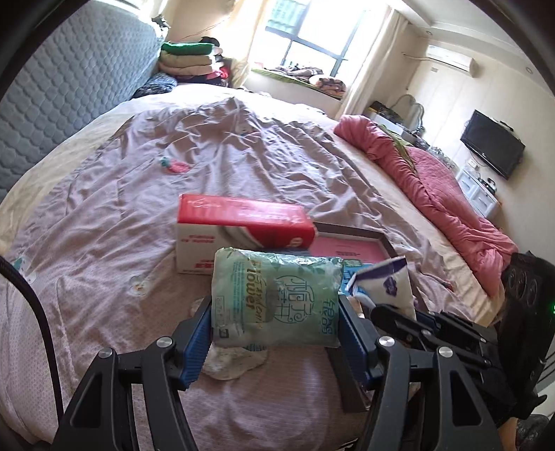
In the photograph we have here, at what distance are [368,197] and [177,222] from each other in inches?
21.85

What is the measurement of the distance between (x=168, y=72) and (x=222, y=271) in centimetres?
187.2

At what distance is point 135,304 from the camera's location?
0.199 meters

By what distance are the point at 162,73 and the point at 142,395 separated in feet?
5.834

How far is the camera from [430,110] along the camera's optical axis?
216.1 cm

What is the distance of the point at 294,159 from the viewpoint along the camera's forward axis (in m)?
0.644

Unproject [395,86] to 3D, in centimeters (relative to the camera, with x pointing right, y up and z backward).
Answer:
(189.8, 230.0, -258.4)

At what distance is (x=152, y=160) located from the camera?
41.1 cm

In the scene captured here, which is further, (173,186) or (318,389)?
(173,186)

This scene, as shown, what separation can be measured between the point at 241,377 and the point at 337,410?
0.125 metres

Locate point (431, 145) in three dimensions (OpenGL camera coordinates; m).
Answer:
(2.055, 1.118, -2.216)

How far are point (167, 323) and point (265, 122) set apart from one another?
797 mm

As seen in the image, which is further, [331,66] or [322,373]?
[331,66]

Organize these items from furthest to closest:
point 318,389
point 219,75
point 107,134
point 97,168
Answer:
point 219,75 → point 107,134 → point 97,168 → point 318,389

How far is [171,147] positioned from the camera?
464 mm

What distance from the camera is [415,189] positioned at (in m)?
0.840

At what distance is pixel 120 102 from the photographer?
0.730 m

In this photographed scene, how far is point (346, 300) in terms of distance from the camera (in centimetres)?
10.5

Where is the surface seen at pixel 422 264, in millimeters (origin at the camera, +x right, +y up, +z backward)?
(377, -92, -465)

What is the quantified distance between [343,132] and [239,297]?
1293 millimetres

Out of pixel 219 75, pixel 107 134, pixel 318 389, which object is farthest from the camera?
pixel 219 75

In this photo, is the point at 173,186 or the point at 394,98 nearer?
the point at 173,186

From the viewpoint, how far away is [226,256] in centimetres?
11.1
